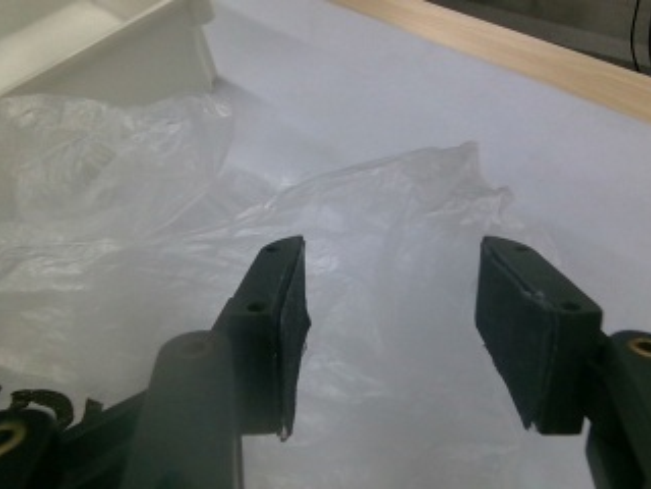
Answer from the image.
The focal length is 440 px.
Operator: Estimate the distance between the camera and the surface at x=531, y=188.
Robot: About 9.6 inches
Operator: How far does the camera sit from the surface at x=320, y=408?
Robot: About 7.9 inches
Operator: What is the depth value of the surface at x=153, y=33?
Robot: About 11.5 inches
Operator: What is the direct line distance between the surface at x=531, y=188 and the surface at x=572, y=151?
Robot: About 1.5 inches
Operator: which one closer to camera, the surface at x=259, y=390 or the surface at x=560, y=255?
Robot: The surface at x=259, y=390
